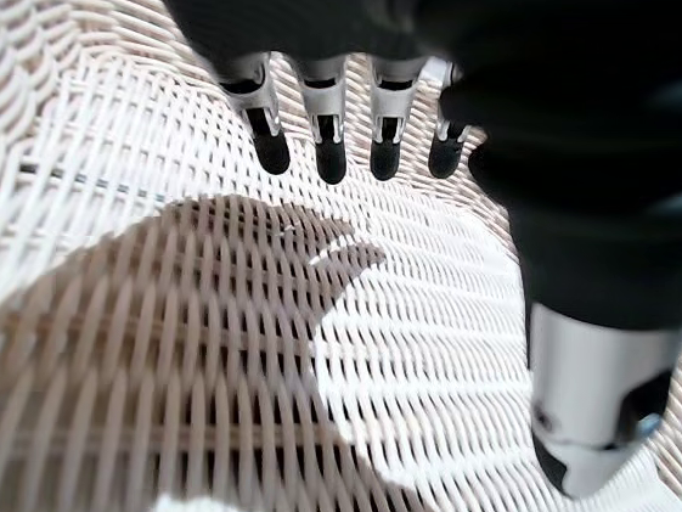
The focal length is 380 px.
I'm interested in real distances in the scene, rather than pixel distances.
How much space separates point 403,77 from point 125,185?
96 mm

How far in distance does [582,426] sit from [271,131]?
0.374ft

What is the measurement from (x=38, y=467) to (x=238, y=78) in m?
0.098

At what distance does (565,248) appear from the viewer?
53 mm

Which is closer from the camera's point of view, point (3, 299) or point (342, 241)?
point (3, 299)

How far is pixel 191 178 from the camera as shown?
0.499 feet

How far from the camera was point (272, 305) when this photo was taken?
0.130m

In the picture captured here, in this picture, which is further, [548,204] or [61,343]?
[61,343]

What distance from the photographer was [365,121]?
0.236 meters

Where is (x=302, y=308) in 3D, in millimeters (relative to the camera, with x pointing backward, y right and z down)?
(-137, -14, 19)

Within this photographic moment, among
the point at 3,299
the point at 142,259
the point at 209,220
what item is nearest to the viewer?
the point at 3,299

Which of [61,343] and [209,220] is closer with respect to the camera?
[61,343]

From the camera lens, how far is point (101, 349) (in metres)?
0.091

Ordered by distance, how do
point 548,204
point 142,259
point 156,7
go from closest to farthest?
point 548,204, point 142,259, point 156,7

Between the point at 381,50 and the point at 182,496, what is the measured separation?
0.103 metres

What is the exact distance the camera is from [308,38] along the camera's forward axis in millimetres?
76

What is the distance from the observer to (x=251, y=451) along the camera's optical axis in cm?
9.2

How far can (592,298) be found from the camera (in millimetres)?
54

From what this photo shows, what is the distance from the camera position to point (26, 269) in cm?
9.4

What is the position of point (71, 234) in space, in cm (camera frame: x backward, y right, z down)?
(-10.8, -7.6, -0.6)

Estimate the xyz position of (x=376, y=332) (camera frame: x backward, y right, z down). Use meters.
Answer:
(-0.151, 0.014, 0.031)

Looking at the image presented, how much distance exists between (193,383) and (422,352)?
0.313 ft

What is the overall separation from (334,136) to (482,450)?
125 millimetres
